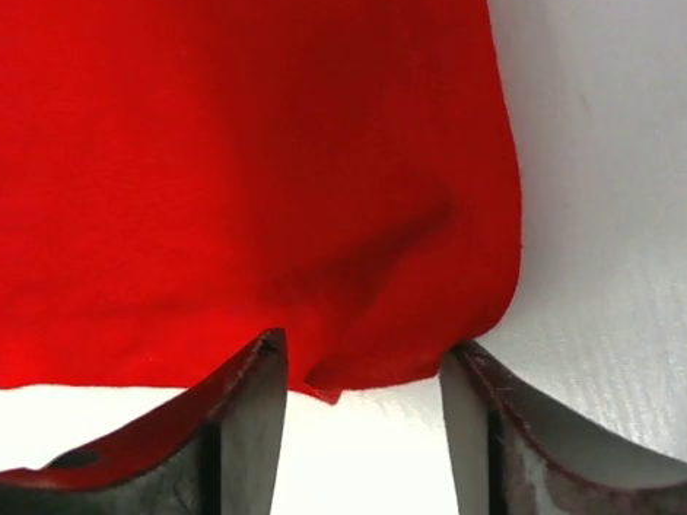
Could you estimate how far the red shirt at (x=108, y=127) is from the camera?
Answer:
About 15.1 cm.
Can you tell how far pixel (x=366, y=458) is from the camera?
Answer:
About 18.1 cm.
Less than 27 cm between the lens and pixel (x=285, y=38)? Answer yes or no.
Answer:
Yes.
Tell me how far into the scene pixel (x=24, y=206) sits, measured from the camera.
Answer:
About 17.1 cm.
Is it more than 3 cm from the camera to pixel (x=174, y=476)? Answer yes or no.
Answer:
Yes.
